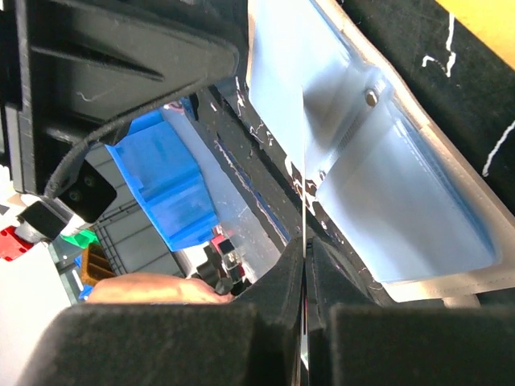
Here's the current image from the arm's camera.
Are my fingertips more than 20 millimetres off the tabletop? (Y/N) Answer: Y
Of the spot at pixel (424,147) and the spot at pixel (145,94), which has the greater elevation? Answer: The spot at pixel (145,94)
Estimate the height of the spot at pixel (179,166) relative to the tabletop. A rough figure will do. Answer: 28 millimetres
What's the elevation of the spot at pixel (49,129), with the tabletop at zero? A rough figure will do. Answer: 109 millimetres
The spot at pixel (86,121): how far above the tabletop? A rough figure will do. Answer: 93 millimetres
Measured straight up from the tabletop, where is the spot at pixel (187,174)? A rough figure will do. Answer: 24 millimetres
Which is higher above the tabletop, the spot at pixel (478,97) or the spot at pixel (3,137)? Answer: The spot at pixel (3,137)
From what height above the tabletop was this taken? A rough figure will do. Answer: 82 millimetres
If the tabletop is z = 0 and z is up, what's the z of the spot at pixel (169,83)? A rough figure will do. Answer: 54 millimetres
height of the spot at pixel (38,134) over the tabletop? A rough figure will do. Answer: 113 millimetres
